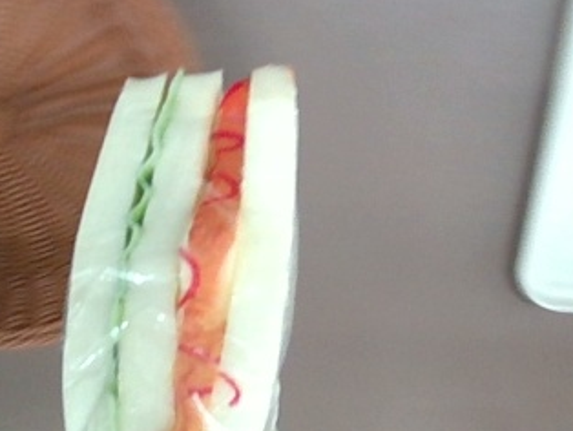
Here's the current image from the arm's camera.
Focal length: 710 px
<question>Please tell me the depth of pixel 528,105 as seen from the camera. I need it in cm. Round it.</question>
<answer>Roughly 49 cm.</answer>
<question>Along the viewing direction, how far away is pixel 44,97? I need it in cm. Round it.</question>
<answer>Close to 46 cm.</answer>
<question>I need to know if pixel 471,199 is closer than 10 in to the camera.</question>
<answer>Nope.</answer>
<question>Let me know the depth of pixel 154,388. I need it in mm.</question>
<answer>I'd estimate 132 mm.</answer>
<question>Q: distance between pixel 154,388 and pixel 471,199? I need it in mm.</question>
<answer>That's roughly 416 mm.</answer>
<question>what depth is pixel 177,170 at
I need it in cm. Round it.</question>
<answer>About 16 cm.</answer>
